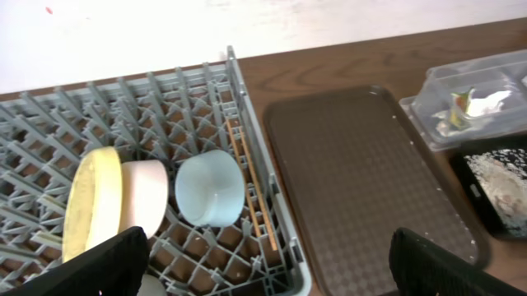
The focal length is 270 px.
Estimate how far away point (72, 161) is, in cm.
47.9
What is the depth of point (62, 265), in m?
0.067
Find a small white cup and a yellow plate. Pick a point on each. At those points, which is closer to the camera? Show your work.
Small white cup: at (209, 178), depth ≈ 36.4 cm
Yellow plate: at (92, 218), depth ≈ 29.1 cm
Comparison: 29.1 < 36.4
Closer: yellow plate
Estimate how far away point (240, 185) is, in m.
0.371
